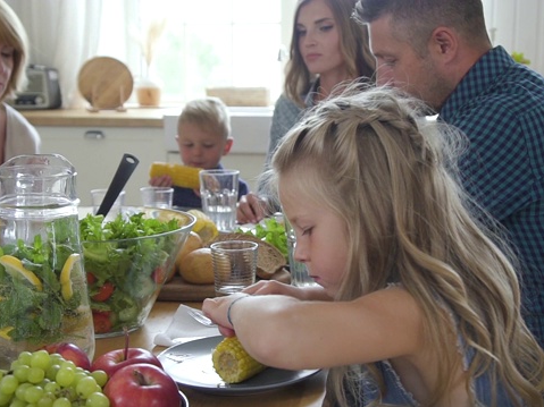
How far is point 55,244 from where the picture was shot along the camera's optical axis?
1.03 metres

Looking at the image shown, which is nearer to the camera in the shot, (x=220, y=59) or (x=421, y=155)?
(x=421, y=155)

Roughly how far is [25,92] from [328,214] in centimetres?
342

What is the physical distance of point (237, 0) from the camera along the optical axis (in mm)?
4348

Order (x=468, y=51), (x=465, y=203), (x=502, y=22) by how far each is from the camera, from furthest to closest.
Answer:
(x=502, y=22) > (x=468, y=51) > (x=465, y=203)

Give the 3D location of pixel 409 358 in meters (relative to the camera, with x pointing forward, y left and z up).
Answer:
(1.05, -0.18, -0.20)

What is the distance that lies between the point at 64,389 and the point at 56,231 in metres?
0.27

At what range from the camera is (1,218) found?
3.42ft

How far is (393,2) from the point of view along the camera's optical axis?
161 centimetres

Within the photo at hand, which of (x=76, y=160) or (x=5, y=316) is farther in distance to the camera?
(x=76, y=160)

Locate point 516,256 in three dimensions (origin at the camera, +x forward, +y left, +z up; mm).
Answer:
(1351, -404, -88)

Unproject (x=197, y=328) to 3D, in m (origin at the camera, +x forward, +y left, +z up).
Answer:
(1.29, 0.12, -0.20)

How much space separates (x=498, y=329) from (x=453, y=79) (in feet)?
2.17

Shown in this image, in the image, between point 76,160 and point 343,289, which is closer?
point 343,289

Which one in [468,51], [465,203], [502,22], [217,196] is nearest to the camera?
[465,203]

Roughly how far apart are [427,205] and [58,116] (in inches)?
124

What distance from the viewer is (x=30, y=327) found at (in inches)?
39.2

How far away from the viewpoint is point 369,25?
1.67m

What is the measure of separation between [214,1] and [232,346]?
11.7 ft

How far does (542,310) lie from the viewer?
140 centimetres

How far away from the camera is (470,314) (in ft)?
3.32

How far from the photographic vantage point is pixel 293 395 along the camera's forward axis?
105cm

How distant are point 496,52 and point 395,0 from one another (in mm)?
229
